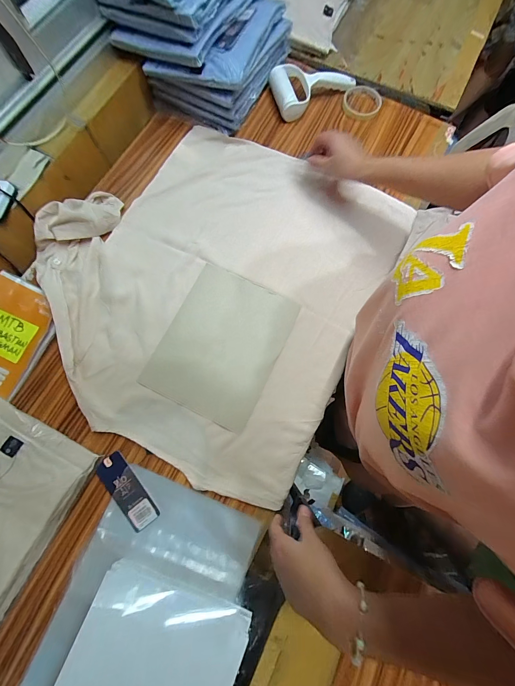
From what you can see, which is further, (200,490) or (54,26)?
(54,26)

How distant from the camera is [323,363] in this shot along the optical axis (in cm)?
48.0

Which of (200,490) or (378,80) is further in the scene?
(378,80)

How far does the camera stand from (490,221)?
0.628ft

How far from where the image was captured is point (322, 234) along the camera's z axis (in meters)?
0.549

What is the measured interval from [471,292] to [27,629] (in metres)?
0.678

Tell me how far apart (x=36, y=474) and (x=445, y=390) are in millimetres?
511

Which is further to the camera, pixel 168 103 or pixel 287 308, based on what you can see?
pixel 168 103

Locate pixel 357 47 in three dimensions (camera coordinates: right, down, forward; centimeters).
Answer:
(24.3, -71.7, 65.8)

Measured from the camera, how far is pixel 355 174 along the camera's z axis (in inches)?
18.70

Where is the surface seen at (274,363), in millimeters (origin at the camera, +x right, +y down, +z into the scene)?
(31, 37, 484)

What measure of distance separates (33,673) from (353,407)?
57.2cm

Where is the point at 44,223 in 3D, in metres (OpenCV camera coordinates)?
(-0.387, -0.217, 0.492)

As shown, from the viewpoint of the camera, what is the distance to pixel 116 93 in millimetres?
524

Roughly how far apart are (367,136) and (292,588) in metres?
0.825

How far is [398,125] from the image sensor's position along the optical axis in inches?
24.43

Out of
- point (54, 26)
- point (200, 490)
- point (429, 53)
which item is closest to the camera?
point (200, 490)

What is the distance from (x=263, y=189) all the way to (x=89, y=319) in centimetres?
42.6

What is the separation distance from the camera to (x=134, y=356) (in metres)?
0.477

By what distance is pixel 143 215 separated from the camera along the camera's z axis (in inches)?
21.27

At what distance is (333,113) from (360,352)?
0.610 metres

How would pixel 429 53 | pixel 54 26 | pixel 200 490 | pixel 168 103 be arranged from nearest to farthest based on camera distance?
pixel 200 490
pixel 54 26
pixel 168 103
pixel 429 53

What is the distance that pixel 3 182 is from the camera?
0.454 metres
